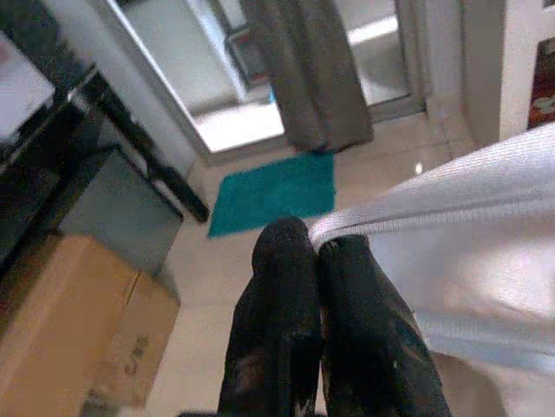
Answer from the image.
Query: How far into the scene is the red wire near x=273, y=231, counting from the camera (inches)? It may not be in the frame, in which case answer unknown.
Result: unknown
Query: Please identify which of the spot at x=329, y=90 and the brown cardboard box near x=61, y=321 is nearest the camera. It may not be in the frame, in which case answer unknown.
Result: the brown cardboard box near x=61, y=321
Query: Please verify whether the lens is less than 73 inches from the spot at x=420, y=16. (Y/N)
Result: Y
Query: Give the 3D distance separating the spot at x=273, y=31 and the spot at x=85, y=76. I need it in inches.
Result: 21.5 inches
